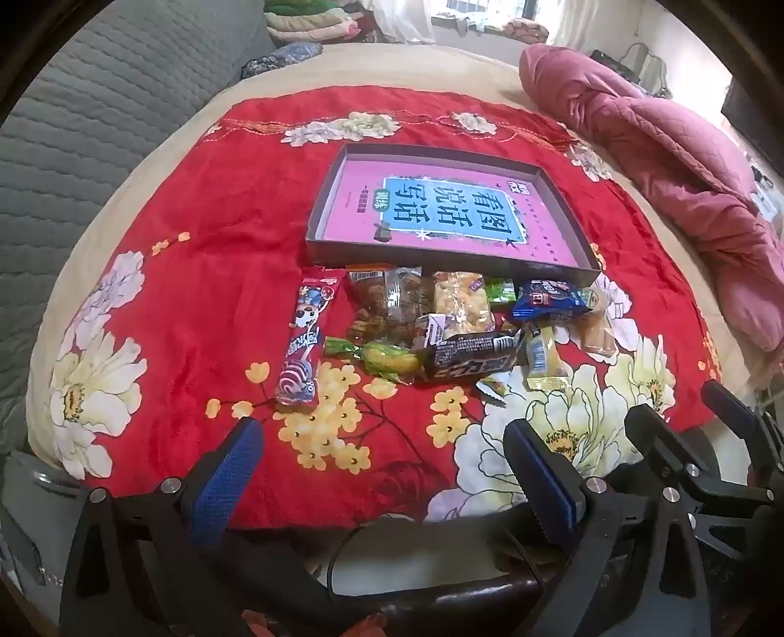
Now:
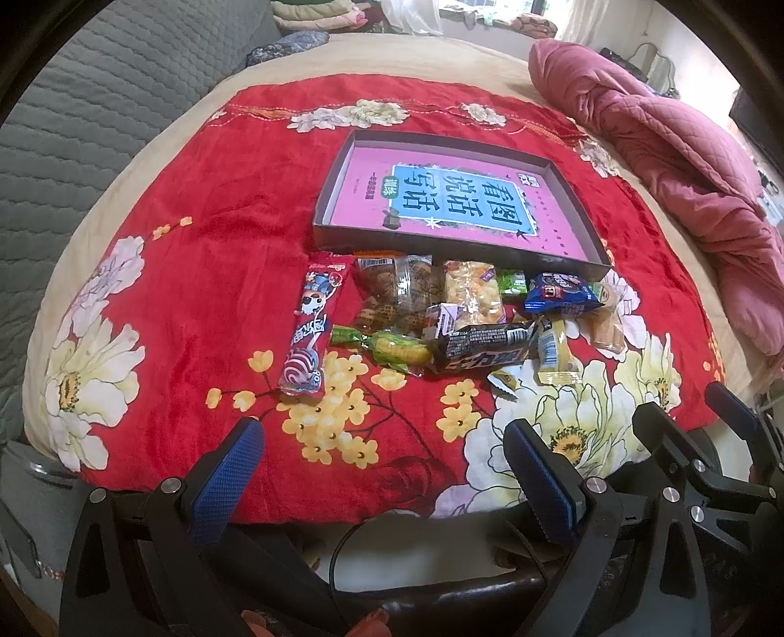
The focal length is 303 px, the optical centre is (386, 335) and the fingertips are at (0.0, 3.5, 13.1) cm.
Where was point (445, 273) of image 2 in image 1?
[434, 283]
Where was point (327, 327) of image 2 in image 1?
[320, 339]
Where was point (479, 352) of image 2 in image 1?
[467, 360]
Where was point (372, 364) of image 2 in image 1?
[364, 373]
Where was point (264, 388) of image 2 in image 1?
[261, 398]
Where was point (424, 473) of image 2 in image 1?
[416, 478]
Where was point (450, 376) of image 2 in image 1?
[440, 384]
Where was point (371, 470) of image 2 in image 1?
[364, 475]
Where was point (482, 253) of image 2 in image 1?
[471, 263]
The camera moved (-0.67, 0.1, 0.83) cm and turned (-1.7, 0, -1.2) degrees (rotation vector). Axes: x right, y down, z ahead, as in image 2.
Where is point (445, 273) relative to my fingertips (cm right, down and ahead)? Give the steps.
Match in image 1: (434, 283)
Lens distortion: small
With the camera's turn undone = (434, 283) rotated by (1.7, 0, 1.2) degrees = (435, 275)
Parallax in x = 435 − 445 = -10 px
Pixels from centre = 435 − 386 = 49 px
Depth = (focal length × move right − pixels from centre × move ahead) ÷ parallax = (303 × (-0.67) − 49 × 0.83) ÷ (-10) = (-203.01 − 40.67) ÷ (-10) = -243.68 ÷ (-10) = 24.4 cm
Right of the camera ≈ 4.9 cm
Down from the camera ≈ -5.2 cm
Offset = (right, down, depth) − fingertips = (4.9, -5.2, 24.4) − (0.0, 3.5, 13.1) = (4.9, -8.7, 11.3) cm
Would closing now pinch that exact spot? no
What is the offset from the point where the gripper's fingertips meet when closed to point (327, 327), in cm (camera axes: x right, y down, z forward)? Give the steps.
Match in image 1: (320, 339)
Lens distortion: small
With the camera's turn undone = (320, 339) rotated by (1.7, 0, 1.2) degrees = (320, 329)
Parallax in x = 320 − 327 = -7 px, too small to triangulate
Depth by eye ≈ 20.8 cm
Right of the camera = (x − centre x) × depth ÷ focal length = (327 − 386) × 20.8 ÷ 303 = -4.1 cm
Down from the camera = (y − centre y) × depth ÷ focal length = (327 − 335) × 20.8 ÷ 303 = -0.5 cm
Offset = (right, down, depth) − fingertips = (-4.1, -0.5, 20.8) − (0.0, 3.5, 13.1) = (-4.1, -4.0, 7.7) cm
Would closing now pinch that exact spot? no
